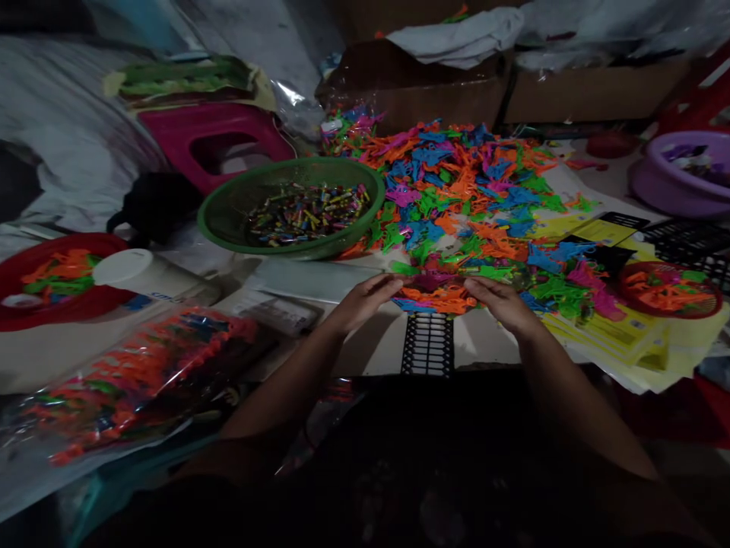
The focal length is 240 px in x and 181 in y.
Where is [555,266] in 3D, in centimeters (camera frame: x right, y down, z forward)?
(35.4, -1.8, 39.9)

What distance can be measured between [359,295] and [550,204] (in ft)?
1.876

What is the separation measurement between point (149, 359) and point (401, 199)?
553mm

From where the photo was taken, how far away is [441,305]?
347mm

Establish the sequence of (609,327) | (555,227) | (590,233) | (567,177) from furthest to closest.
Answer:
(567,177) > (555,227) > (590,233) > (609,327)

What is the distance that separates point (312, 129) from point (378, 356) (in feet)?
3.176

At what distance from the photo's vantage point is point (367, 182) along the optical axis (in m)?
0.543

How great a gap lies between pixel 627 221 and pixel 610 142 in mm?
456

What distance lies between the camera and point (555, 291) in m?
0.383

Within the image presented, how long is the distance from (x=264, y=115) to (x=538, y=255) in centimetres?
75.8

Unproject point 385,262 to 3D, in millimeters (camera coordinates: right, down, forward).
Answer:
(48, -33, 529)

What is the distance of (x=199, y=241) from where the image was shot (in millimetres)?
595

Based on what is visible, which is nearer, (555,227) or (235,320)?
(235,320)

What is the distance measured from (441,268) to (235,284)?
453 millimetres

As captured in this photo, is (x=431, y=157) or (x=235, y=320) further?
(x=431, y=157)

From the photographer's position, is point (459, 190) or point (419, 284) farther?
point (459, 190)

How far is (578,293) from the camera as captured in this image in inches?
14.93

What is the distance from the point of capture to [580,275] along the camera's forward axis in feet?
1.268

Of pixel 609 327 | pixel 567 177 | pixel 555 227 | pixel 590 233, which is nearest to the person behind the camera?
pixel 609 327

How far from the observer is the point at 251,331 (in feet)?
1.335

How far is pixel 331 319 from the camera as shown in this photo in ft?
1.051

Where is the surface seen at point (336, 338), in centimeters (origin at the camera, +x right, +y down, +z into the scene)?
(-3.5, 11.2, 32.5)

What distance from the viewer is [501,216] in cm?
54.8
